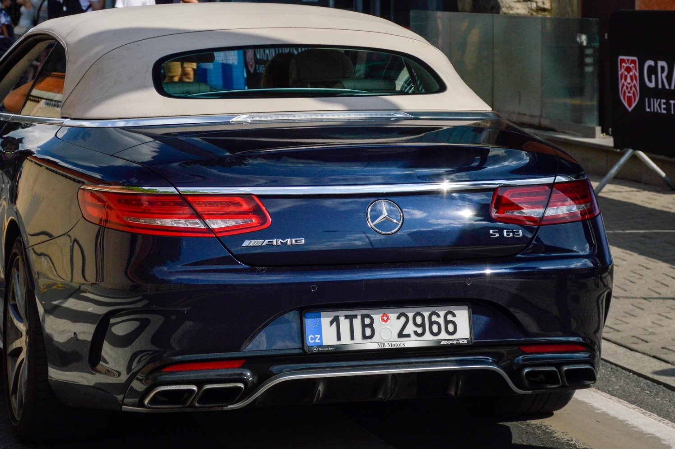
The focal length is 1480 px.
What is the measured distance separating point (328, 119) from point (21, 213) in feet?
3.76

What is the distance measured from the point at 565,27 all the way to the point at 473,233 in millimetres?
9330

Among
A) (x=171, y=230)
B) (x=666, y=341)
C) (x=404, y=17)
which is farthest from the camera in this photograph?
(x=404, y=17)

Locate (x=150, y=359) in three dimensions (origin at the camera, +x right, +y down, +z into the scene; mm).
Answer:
(-579, 418, 4565)

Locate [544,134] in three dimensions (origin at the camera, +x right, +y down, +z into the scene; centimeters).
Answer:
(197, -86, 1422)

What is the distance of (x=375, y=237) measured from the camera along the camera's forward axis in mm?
4635

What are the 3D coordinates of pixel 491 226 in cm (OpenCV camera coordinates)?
(49, 1, 476)

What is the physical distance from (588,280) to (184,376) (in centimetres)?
138

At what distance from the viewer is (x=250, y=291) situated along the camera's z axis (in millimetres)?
4521

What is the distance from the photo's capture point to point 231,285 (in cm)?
452

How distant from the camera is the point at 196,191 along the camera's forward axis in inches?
179

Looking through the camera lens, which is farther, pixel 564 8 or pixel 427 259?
pixel 564 8

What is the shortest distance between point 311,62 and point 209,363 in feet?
5.32

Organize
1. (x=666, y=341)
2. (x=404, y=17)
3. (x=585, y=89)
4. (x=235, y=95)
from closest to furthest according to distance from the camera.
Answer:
(x=235, y=95), (x=666, y=341), (x=585, y=89), (x=404, y=17)

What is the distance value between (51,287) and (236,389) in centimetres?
77

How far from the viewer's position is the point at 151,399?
4600 millimetres

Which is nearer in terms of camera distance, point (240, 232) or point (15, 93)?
point (240, 232)

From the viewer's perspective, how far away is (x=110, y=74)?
555 centimetres

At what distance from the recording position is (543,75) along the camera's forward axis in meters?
14.4

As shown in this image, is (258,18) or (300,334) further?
(258,18)

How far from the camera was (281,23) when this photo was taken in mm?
5927

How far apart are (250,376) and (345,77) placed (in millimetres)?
1640

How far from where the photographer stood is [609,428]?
5.62 m
